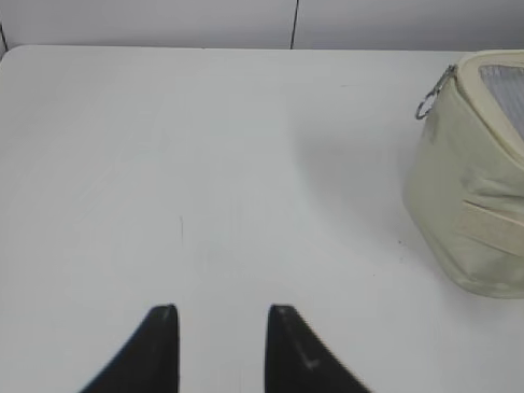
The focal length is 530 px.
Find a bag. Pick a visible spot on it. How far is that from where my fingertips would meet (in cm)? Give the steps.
Where the fingertips would meet: pixel (221, 353), depth ≈ 12.0 cm
Bag: pixel (485, 193), depth ≈ 36.5 cm
Ahead = object depth − fingertip depth = 36.5 − 12.0 = 24.5 cm
Right of the fingertips ≈ 18.6 cm
Down from the fingertips ≈ -3.8 cm
Straight-line distance = √(ahead² + right² + down²) = √(24.5² + 18.6² + (-3.8)²) = 31.0 cm
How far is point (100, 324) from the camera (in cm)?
40.6
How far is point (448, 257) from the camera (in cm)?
43.2
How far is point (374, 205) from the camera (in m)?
0.50
